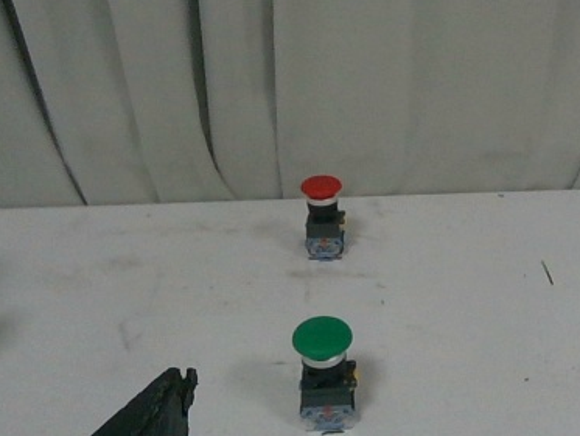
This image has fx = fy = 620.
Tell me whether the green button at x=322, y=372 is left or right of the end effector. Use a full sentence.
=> To grasp the green button at x=322, y=372, the jaws have to slide left.
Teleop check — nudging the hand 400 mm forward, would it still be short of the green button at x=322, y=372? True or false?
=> False
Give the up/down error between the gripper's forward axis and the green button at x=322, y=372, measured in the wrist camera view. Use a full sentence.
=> The vertical component of the green button at x=322, y=372's offset from the gripper axis, in the wrist image, is 205 mm down.
